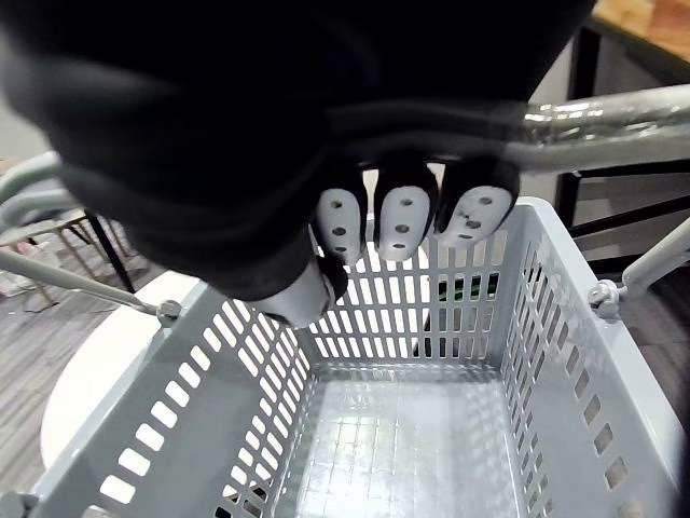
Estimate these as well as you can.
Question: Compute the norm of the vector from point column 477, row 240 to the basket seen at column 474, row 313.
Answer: 0.252 m

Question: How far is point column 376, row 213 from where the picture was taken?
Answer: 0.081 m

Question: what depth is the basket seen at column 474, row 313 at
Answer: 0.314 m

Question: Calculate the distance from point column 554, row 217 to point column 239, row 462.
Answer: 0.287 m

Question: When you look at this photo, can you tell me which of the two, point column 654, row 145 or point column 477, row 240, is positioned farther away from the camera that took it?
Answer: point column 477, row 240

